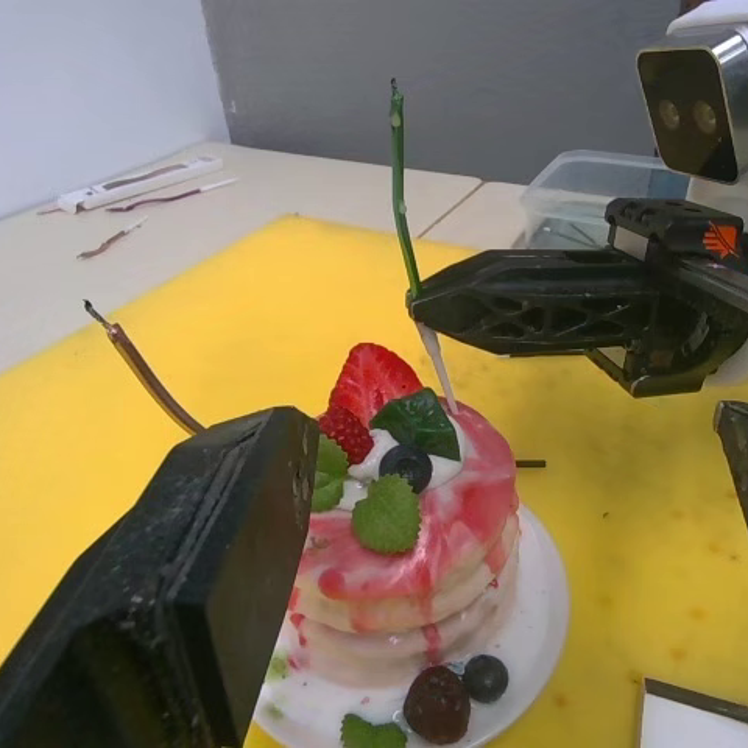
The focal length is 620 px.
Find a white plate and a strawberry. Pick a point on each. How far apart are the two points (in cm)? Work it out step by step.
White plate: at (301, 708), depth ≈ 17.5 cm
Strawberry: at (340, 424), depth ≈ 16.7 cm
Difference across the image ≈ 8.3 cm
Depth difference = 17.5 - 16.7 = 0.8 cm
Total distance = sqrt(difference across the image^2 + depth difference^2) = sqrt(8.3^2 + 0.8^2) = 8.3 cm
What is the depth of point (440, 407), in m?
0.18
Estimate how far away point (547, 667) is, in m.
0.19
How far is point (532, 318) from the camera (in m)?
0.18
